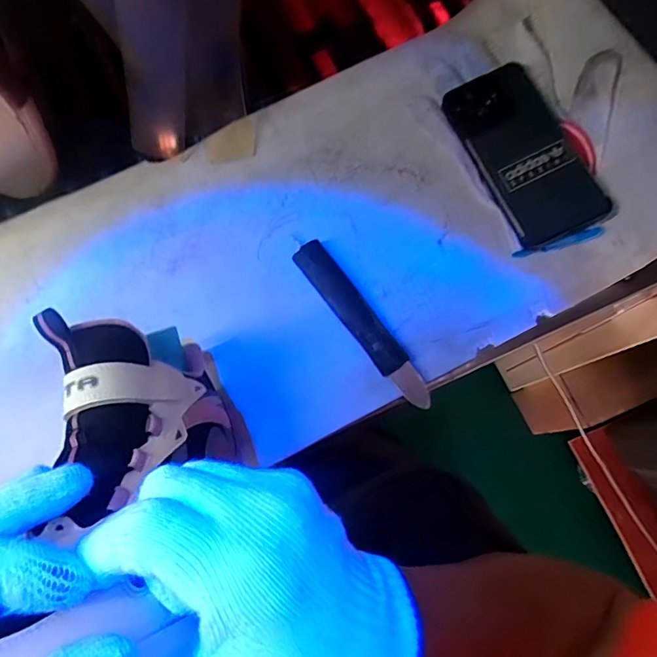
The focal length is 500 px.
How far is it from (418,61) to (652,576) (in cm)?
96.0

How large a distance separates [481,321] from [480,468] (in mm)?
851

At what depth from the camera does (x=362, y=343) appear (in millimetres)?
414

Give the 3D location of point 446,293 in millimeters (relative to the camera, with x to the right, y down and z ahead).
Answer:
(102, -30, 435)

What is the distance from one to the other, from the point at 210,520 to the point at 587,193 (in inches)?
15.47

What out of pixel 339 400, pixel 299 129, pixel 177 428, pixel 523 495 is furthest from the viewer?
pixel 523 495

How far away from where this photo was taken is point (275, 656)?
0.18m

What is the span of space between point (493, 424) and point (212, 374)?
0.88 m

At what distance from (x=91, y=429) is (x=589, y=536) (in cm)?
109.5

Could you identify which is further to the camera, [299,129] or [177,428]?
[299,129]

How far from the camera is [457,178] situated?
45.5 cm

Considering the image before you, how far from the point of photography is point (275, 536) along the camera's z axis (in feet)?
0.63

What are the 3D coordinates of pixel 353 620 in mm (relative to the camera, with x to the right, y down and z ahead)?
(10, 119, 205)

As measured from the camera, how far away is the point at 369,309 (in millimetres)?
421

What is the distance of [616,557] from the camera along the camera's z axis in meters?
1.02

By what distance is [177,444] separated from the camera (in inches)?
11.56

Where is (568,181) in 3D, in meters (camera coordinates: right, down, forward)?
(0.204, -0.124, 0.426)

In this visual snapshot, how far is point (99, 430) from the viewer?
269 millimetres

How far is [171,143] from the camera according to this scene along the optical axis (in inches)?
19.24

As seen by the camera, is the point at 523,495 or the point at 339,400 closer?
the point at 339,400

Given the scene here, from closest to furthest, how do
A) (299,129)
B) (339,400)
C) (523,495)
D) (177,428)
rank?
(177,428) < (339,400) < (299,129) < (523,495)

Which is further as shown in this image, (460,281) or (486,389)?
(486,389)

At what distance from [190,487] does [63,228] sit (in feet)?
1.14
